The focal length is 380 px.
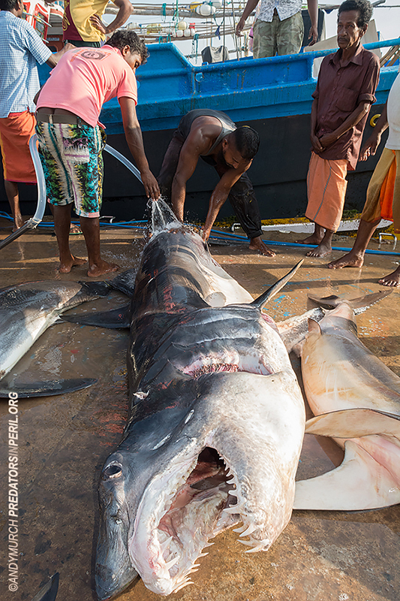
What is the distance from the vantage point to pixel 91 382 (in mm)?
2438

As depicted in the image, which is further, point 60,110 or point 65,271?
point 65,271

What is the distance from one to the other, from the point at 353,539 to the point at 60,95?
13.1 feet

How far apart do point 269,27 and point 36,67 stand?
381 centimetres

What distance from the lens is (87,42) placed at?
5.49 meters

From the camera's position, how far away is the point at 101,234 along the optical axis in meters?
5.73

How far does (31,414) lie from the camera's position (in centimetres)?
222

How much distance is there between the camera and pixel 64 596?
1.32m

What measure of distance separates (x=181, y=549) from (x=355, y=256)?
4.10 metres

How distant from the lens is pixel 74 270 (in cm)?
438

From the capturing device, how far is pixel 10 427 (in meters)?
2.11

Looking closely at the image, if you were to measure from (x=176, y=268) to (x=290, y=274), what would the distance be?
0.89 meters

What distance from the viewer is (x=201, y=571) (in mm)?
1418

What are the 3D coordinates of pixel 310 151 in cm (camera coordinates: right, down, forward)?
(172, -232, 584)

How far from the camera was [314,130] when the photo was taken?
193 inches

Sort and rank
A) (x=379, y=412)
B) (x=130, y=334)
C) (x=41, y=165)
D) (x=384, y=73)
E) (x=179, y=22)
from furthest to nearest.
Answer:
(x=179, y=22) → (x=384, y=73) → (x=41, y=165) → (x=130, y=334) → (x=379, y=412)

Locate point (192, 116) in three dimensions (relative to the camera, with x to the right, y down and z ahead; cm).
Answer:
(-9, -231, 473)

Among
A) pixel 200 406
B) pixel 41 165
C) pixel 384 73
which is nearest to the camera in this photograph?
pixel 200 406

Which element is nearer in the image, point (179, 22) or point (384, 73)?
point (384, 73)

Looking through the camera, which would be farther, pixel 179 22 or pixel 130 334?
pixel 179 22

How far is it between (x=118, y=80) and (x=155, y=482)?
3788 mm

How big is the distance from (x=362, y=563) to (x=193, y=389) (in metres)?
0.94

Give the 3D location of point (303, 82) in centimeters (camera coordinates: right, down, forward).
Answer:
(150, -317, 545)
